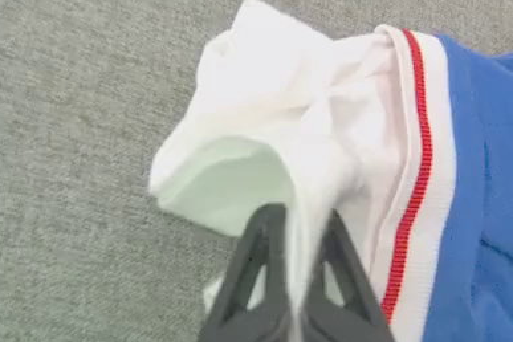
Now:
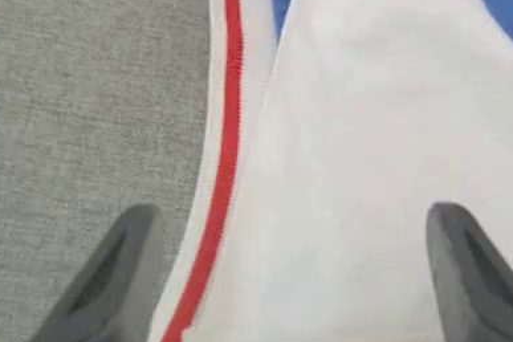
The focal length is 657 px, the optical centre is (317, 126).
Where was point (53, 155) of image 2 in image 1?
out of view
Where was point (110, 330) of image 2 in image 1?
on the gripper
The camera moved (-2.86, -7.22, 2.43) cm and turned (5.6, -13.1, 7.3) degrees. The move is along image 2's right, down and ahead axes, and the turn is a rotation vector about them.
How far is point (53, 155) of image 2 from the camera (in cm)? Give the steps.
Match in image 1: out of view, so can't triangulate
Depth ~ 16.2 cm
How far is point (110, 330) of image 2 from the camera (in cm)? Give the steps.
Match in image 1: it moves with the camera, so can't triangulate
Depth ~ 8.1 cm
